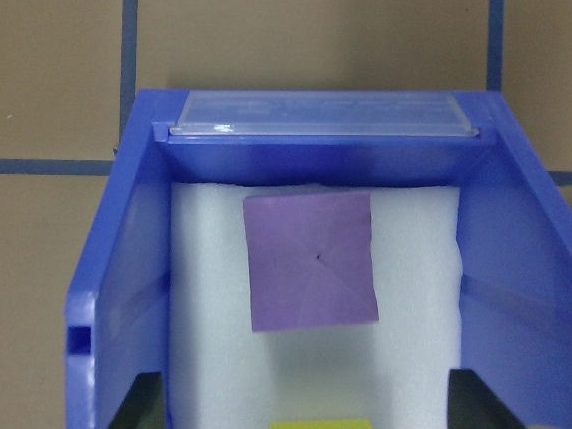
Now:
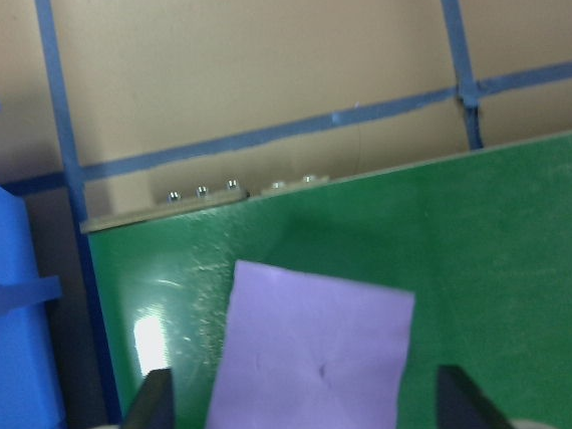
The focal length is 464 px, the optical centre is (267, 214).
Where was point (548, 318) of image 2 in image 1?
out of view
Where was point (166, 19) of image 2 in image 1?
out of view
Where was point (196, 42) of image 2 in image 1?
out of view
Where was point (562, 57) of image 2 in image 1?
out of view
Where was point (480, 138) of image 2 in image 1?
out of view
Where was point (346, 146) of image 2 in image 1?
out of view
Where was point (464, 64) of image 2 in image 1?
out of view
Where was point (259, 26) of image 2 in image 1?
out of view
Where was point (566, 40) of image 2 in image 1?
out of view
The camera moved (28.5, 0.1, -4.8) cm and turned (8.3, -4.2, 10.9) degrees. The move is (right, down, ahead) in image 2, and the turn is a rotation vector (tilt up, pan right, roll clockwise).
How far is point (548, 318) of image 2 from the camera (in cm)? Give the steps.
Same point in image 1: out of view, so can't triangulate
Depth ~ 25.1 cm
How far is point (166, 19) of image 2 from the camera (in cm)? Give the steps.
Same point in image 1: out of view, so can't triangulate
Depth ~ 35.0 cm
